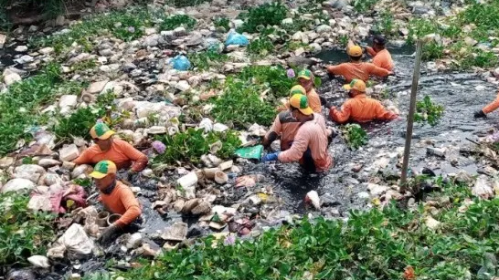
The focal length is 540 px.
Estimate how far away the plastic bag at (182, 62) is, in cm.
816.4
